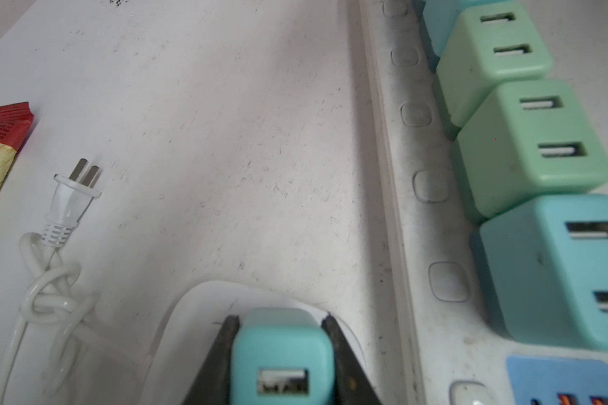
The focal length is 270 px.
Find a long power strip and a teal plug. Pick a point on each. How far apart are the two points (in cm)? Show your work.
Long power strip: at (453, 349), depth ~ 11.1 cm
Teal plug: at (282, 367), depth ~ 6.6 cm
Offset across the image ~ 7.3 cm
Depth offset = 11.1 - 6.6 = 4.5 cm
Straight-line distance = sqrt(offset across the image**2 + depth offset**2) = sqrt(7.3**2 + 4.5**2) = 8.6 cm
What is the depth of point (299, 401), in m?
0.07
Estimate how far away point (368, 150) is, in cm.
18.5
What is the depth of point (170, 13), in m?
0.29
